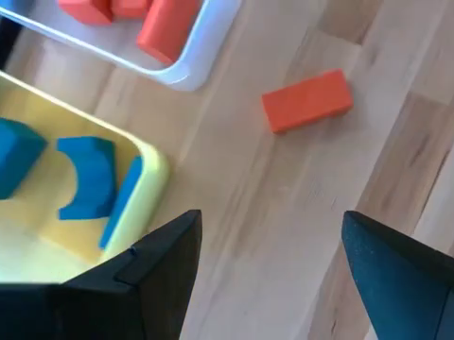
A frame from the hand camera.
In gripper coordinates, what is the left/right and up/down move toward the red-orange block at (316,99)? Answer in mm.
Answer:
right: 36 millimeters and up: 30 millimeters
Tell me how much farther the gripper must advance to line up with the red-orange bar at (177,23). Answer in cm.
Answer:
approx. 13.3 centimeters
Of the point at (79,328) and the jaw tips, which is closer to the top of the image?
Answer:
the jaw tips
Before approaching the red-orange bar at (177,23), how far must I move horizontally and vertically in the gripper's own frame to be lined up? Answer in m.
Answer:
left: 0.060 meters and up: 0.081 meters
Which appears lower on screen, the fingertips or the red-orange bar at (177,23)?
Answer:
the fingertips
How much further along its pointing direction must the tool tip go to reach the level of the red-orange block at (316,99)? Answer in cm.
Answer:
approx. 12.5 centimeters
